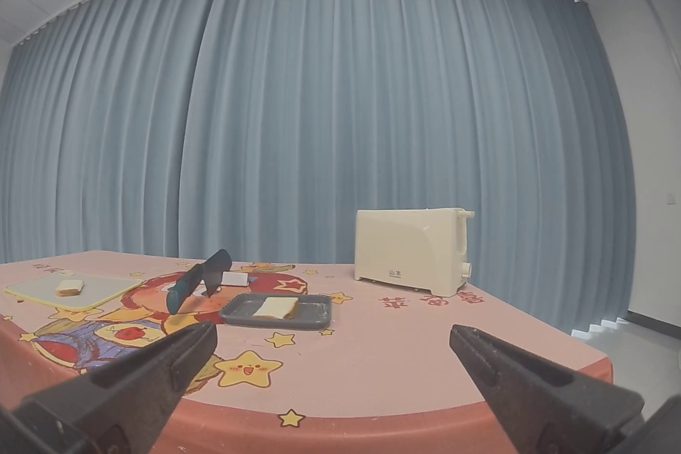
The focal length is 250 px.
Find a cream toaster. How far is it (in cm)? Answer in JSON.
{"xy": [417, 249], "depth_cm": 45.3}
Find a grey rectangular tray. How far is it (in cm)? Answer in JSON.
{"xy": [314, 308], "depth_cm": 37.3}
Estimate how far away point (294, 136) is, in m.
1.232
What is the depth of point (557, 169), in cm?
121.0
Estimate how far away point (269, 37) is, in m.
1.251
